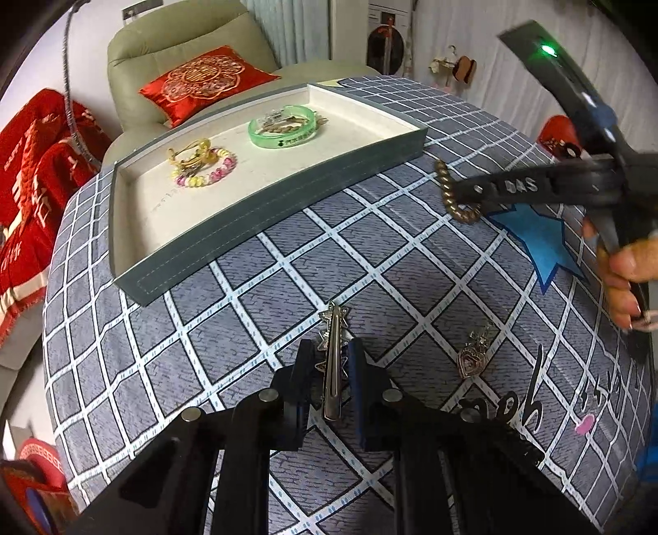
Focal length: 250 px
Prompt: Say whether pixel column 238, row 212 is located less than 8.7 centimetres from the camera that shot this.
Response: No.

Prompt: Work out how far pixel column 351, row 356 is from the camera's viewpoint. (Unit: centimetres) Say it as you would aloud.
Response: Ten centimetres.

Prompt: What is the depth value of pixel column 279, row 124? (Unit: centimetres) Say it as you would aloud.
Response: Twenty-six centimetres.

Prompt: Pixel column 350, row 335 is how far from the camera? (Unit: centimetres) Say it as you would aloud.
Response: Thirteen centimetres.

